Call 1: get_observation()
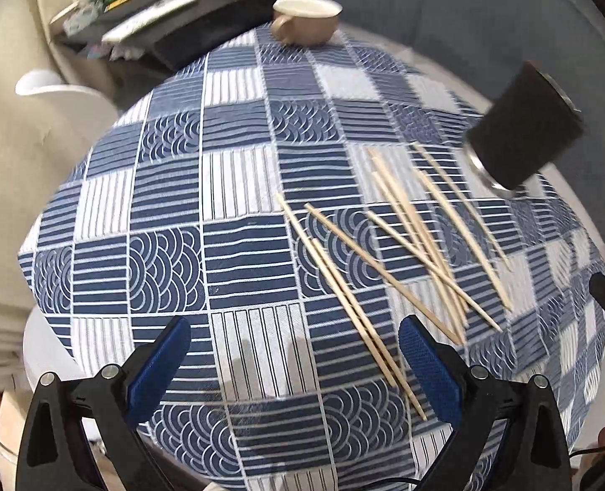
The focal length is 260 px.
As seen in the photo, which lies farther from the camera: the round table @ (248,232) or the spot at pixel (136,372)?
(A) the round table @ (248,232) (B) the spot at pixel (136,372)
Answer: A
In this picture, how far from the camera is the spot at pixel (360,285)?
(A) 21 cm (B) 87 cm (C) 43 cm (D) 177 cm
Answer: A
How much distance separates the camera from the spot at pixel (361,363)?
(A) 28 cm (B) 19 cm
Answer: B
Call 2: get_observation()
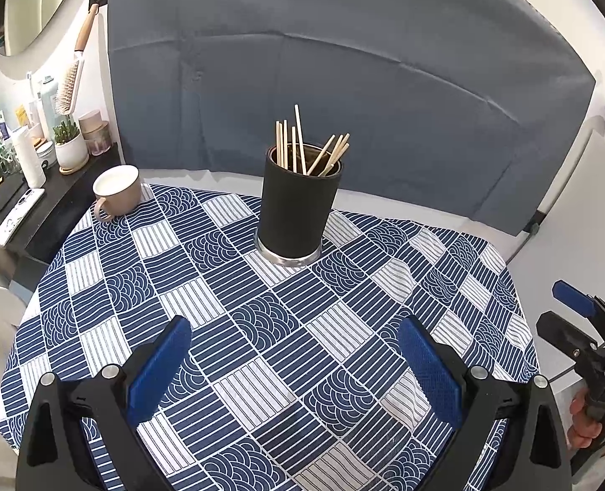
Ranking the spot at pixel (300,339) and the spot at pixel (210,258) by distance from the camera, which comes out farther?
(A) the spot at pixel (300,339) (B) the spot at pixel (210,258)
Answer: B
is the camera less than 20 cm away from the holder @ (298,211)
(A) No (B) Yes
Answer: A
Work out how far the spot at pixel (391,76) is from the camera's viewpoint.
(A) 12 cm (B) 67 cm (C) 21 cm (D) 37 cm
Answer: D
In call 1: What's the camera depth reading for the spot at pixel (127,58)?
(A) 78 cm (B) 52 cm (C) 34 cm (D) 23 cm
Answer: C
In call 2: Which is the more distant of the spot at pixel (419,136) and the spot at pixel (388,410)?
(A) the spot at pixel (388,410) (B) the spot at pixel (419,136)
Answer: B
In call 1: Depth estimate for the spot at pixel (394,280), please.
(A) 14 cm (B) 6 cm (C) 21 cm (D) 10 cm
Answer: C
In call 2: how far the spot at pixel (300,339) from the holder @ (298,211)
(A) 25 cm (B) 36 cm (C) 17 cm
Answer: C
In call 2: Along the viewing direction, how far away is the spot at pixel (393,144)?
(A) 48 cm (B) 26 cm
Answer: A
